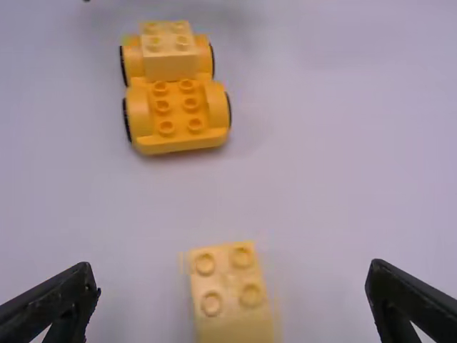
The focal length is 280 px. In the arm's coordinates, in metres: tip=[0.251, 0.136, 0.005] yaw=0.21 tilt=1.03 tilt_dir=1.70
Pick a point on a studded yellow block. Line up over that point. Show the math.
Studded yellow block: at (232, 310)
Where the gripper would land: (223, 291)
Gap right in the image ≈ 0.004 m
Gap up in the image ≈ -0.007 m
Image right, in the arm's axes = (cos(yaw), sin(yaw)) = (cos(0.21), sin(0.21)) = (0.978, 0.208)
Image up, in the arm's axes = (-sin(yaw), cos(yaw)) = (-0.208, 0.978)
Move = gap right × image right + gap up × image up = 0.004 × (0.978, 0.208) + (-0.007) × (-0.208, 0.978) = (0.005, -0.006) m
Goal = tip + move = (0.251, 0.136) + (0.005, -0.006) = (0.256, 0.130) m
Distance to move = √(0.005² + (-0.006)²) = 0.008 m
Lined up before moving (within 0.02 m)? 0.008 < 0.02, so yes
